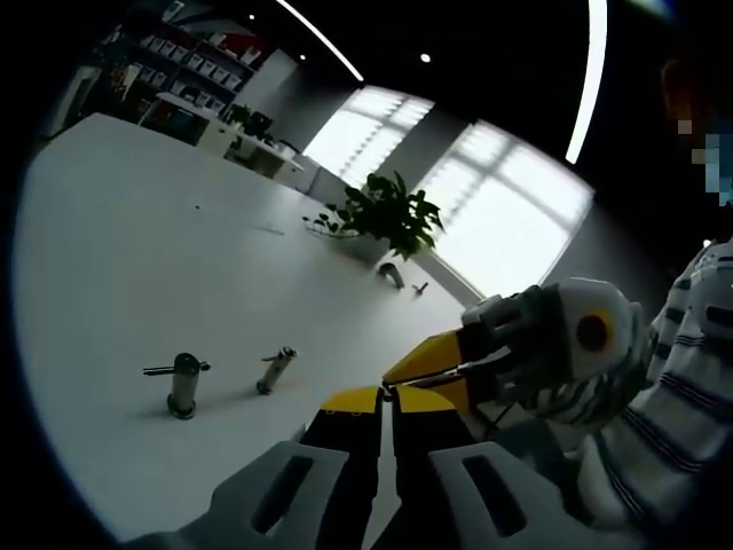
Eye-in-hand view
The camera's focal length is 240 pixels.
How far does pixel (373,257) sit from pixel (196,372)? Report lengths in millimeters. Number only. 861
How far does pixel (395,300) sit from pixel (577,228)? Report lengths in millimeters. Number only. 2337
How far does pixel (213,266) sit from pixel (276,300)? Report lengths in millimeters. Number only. 114
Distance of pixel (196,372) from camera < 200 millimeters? Yes.
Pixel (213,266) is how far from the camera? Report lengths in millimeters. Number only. 293
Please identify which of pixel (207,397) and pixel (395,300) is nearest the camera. pixel (207,397)
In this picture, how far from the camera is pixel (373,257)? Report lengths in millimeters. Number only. 956
